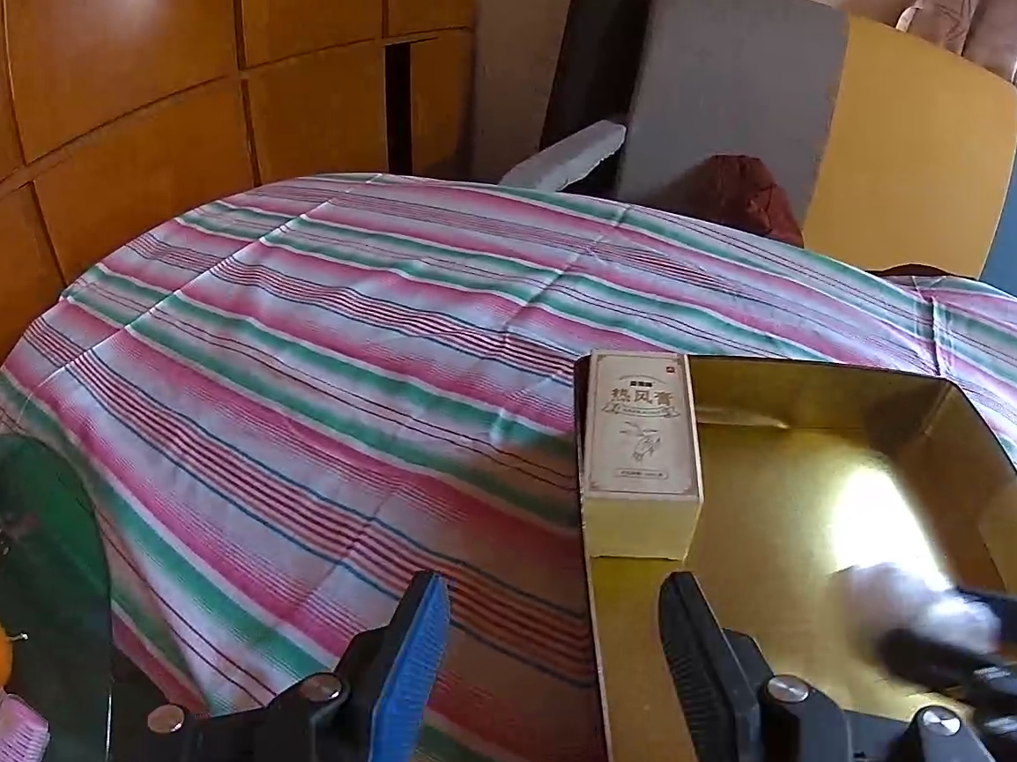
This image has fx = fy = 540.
- Scanning sideways across the image, starting from which edge, left or right, would the gold tin tray near (826, 466) turn up later?
- left
- Moving the gold tin tray near (826, 466) away from the photo's centre by pushing: which side is the pusher on, left or right?
- left
